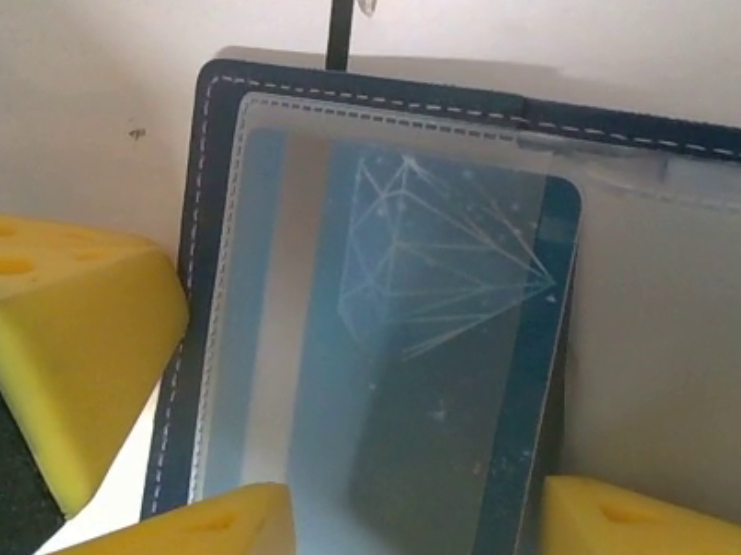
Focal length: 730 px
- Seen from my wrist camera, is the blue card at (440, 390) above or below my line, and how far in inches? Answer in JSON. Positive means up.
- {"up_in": 0.5}
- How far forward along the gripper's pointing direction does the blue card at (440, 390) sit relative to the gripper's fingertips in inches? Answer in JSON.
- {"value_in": 0.4}
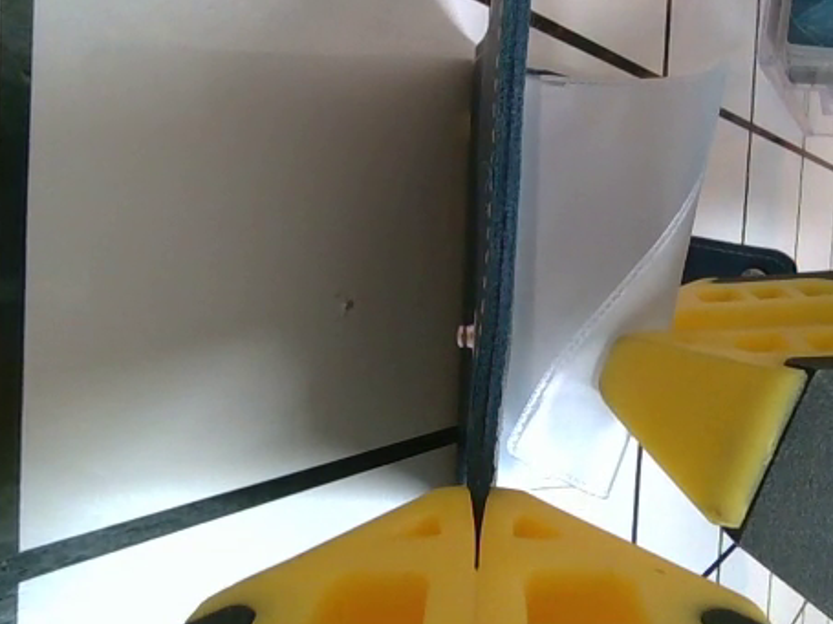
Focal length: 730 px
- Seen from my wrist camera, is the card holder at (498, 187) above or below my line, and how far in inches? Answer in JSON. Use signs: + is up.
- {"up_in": 1.6}
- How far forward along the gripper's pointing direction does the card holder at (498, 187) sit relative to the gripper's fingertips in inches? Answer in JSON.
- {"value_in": 0.8}
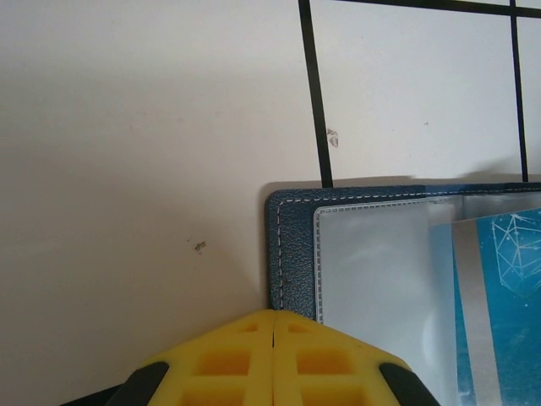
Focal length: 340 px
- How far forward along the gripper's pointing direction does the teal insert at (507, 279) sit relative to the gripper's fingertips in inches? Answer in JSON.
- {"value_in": 0.7}
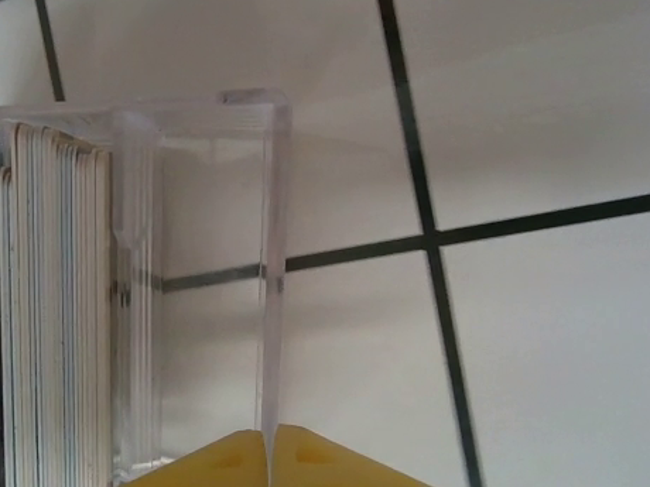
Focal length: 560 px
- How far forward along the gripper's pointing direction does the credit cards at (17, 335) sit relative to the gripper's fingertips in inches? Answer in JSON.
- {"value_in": 1.3}
